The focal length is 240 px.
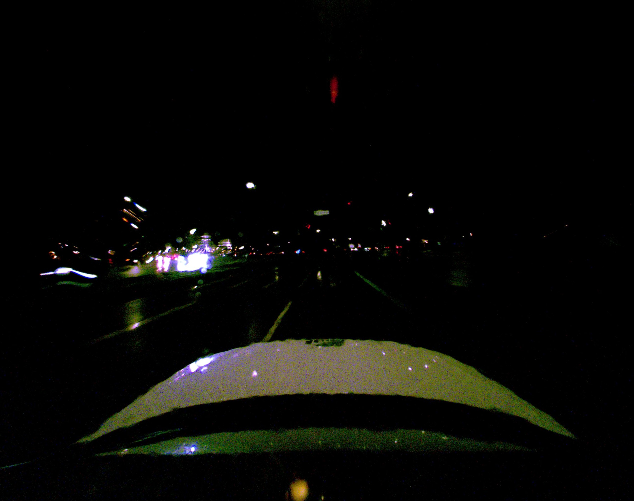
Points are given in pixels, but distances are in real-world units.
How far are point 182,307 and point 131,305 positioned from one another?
1.71 m

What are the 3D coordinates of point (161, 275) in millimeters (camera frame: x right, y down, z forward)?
(-10283, 1697, 15286)

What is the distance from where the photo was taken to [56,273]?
712 inches

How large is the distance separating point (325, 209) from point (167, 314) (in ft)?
70.6

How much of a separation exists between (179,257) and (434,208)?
1750 inches

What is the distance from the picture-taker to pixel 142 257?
3900 centimetres

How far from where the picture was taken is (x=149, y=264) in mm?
39483

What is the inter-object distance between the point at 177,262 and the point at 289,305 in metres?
45.2

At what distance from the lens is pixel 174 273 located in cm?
1704

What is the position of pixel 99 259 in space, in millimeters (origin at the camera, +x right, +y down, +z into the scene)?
(-24057, 1143, 25751)

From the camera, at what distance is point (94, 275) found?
20005 mm

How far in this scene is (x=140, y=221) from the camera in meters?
26.2

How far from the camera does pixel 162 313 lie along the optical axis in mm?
6025

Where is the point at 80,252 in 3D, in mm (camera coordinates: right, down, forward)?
(-51809, 667, 51049)

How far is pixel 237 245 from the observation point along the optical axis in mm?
23311

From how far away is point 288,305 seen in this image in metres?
6.75
